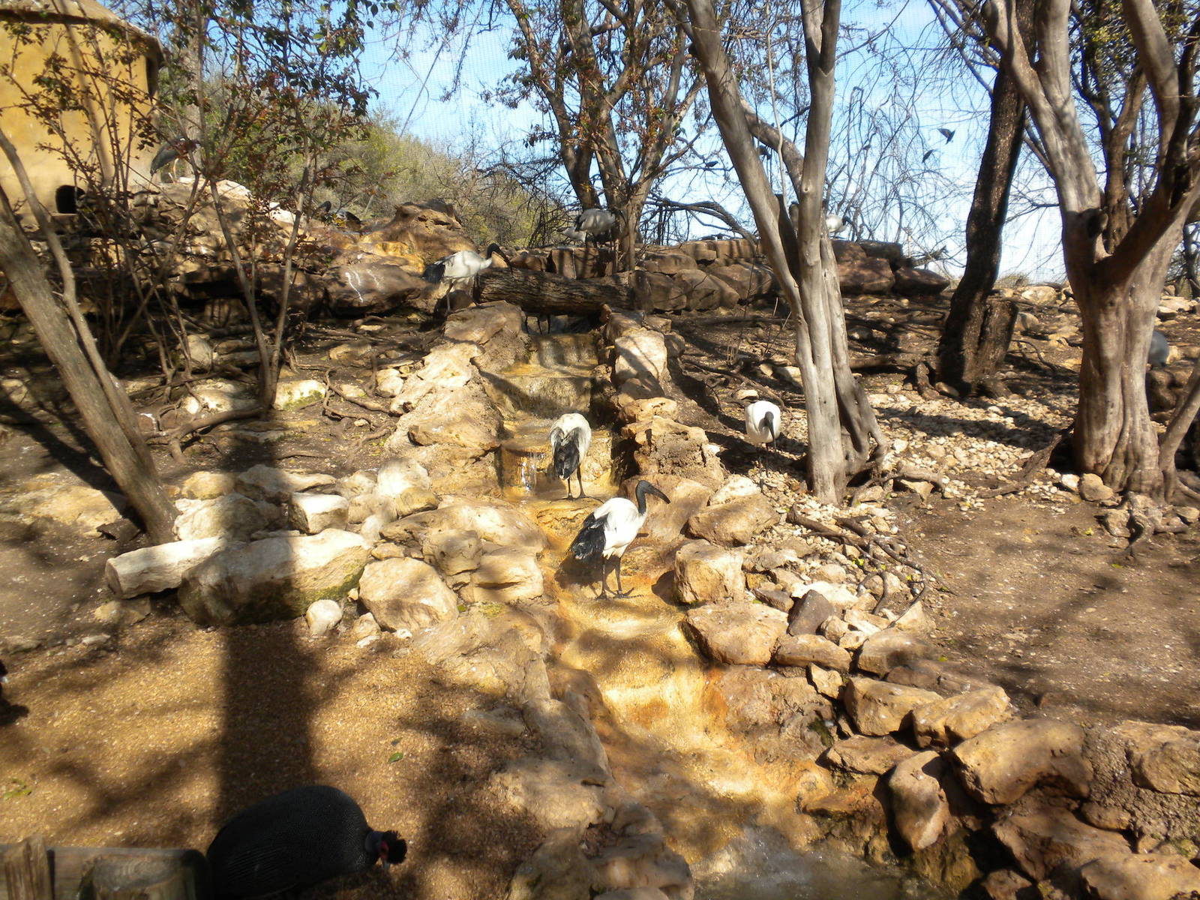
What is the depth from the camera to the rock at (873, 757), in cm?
440.0
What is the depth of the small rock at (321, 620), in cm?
517.0
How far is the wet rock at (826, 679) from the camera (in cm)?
475.0
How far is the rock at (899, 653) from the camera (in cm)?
485.0
